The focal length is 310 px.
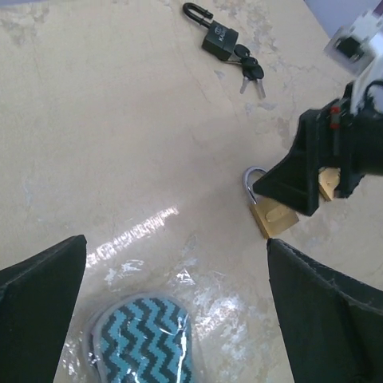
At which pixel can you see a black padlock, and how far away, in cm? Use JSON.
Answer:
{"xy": [220, 38], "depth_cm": 48.3}

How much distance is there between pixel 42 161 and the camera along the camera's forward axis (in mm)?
341

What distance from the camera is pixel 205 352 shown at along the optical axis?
0.34m

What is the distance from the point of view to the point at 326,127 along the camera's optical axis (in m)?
0.27

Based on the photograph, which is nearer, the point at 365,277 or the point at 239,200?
the point at 239,200

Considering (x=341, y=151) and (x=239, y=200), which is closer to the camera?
(x=341, y=151)

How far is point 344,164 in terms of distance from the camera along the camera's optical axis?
284 mm

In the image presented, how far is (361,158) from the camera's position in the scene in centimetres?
28.0

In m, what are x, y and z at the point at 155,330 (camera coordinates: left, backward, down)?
(0.032, -0.275, 0.124)

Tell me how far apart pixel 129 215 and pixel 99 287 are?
84 millimetres

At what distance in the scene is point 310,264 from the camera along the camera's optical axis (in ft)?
0.35

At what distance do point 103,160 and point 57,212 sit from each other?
80 mm

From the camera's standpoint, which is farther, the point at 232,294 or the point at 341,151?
the point at 232,294

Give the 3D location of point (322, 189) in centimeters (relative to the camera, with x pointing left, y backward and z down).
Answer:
(-20.8, -49.0, -0.3)

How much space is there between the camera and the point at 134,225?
36.0 centimetres

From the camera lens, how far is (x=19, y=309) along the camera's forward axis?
0.09 meters

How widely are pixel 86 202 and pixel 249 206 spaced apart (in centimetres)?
21.4

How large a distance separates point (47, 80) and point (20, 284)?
13.73 inches
